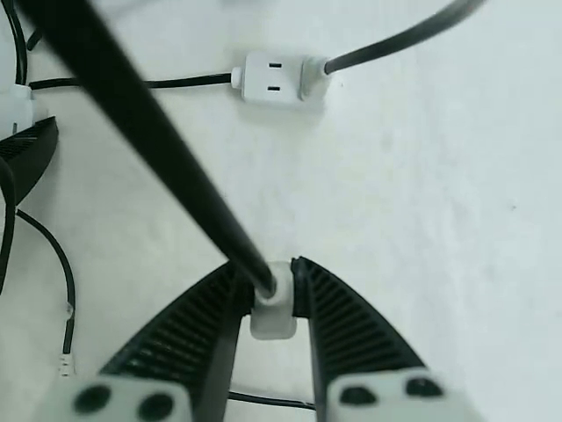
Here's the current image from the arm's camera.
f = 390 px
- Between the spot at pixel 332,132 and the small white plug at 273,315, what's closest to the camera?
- the small white plug at 273,315
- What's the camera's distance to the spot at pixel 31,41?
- 23.6 cm
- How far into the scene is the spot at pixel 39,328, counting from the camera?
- 27.2 cm
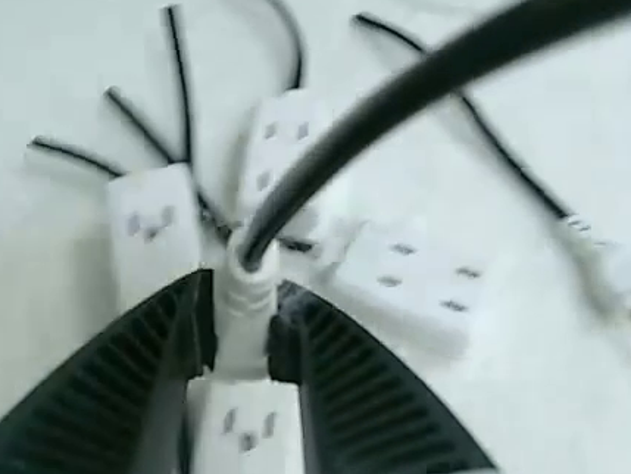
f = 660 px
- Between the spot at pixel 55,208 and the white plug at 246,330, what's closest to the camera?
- the white plug at 246,330
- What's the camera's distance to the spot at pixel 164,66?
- 29.4 cm
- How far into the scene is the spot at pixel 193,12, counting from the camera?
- 30.8 cm
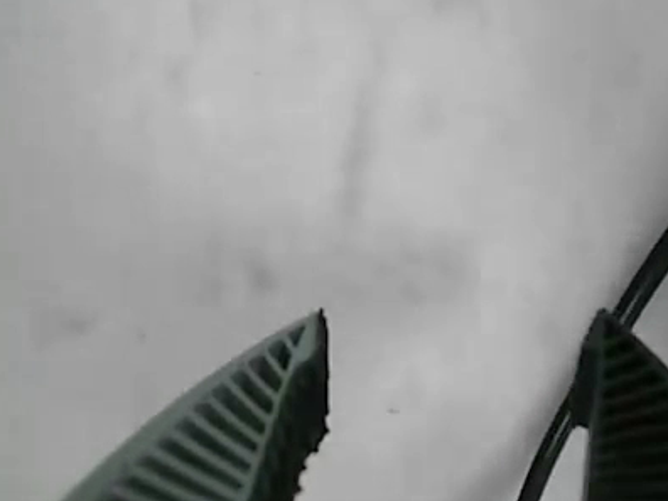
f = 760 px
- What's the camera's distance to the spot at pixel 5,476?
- 18.0 cm
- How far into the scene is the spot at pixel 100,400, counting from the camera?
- 17.4 cm
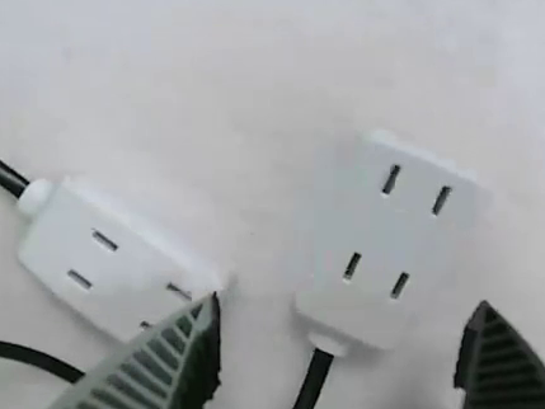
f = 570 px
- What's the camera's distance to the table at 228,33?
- 14.5 cm
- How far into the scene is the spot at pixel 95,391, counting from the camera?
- 9.3 cm
